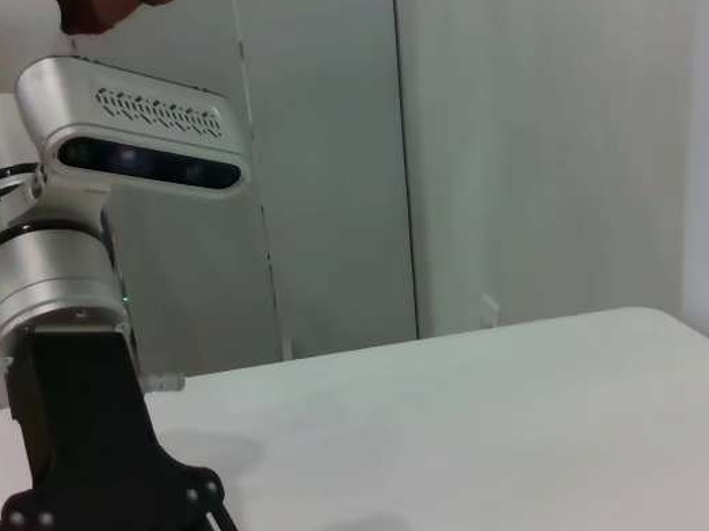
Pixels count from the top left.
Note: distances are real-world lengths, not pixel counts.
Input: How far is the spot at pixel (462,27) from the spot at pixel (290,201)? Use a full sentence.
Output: The direct distance between the spot at pixel (462,27) and the spot at pixel (290,201) works out to 0.65 meters.
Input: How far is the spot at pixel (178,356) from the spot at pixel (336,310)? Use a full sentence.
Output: The direct distance between the spot at pixel (178,356) and the spot at pixel (336,310) works out to 0.40 meters.
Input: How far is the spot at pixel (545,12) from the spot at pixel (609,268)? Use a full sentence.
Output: The direct distance between the spot at pixel (545,12) and the spot at pixel (609,268) works out to 0.38 meters.
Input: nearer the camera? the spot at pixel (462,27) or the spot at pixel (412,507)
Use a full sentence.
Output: In the comparison between the spot at pixel (462,27) and the spot at pixel (412,507), the closer to the camera is the spot at pixel (412,507).
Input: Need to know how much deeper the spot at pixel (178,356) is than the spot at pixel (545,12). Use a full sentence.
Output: Along the viewing axis, the spot at pixel (178,356) lies beyond the spot at pixel (545,12) by 0.87 meters.
